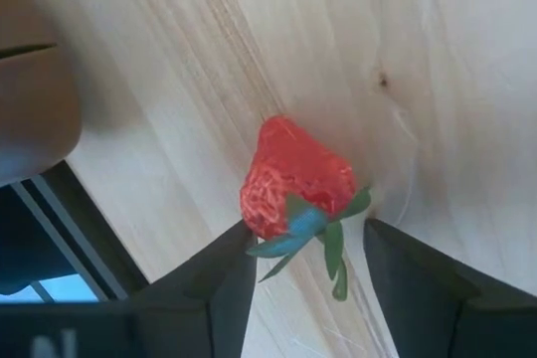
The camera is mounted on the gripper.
### If I drag the brown kiwi-like fruit at 24,97 straight toward the red strawberry at 298,168, which way does it move in the image, left or right?
Right.

### Which way, right or left in the image, would the brown kiwi-like fruit at 24,97 be shoved if the red strawberry at 298,168 were pushed straight into it?
Left.

